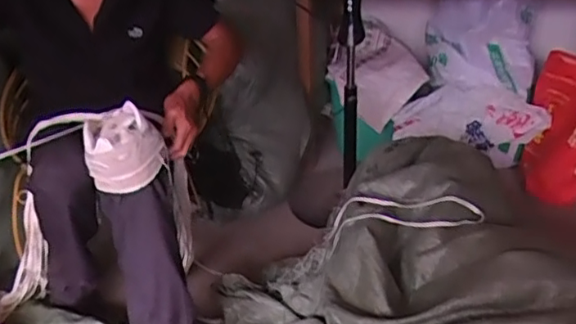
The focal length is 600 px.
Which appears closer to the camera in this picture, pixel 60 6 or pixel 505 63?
pixel 60 6

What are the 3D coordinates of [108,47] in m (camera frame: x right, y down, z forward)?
(-0.395, -0.253, 1.314)

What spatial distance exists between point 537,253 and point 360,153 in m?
1.100

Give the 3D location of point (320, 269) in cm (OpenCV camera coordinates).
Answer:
(7.2, 24.1, 133.4)

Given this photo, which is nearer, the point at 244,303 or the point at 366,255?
the point at 366,255

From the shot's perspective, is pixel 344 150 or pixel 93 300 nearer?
pixel 93 300

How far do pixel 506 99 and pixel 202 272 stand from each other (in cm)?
126.5

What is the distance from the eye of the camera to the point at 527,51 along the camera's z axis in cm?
228.8

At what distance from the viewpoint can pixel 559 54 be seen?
1986 mm

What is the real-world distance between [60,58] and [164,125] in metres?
0.289

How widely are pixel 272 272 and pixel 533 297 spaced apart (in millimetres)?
682

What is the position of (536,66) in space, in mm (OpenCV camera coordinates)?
(989, -380, 2375)

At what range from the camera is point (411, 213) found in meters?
1.268

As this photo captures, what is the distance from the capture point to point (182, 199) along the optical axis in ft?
4.666

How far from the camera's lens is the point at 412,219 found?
123.1 centimetres

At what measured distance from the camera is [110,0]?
4.178 feet

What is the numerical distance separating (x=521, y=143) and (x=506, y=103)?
0.563 ft

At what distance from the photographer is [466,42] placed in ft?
7.497

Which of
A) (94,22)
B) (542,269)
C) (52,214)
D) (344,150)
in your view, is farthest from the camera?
(344,150)

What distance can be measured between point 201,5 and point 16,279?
785 millimetres

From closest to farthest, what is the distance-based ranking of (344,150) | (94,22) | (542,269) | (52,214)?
(542,269) < (52,214) < (94,22) < (344,150)

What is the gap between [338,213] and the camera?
1.318 meters

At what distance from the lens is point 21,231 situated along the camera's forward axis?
1.354 m
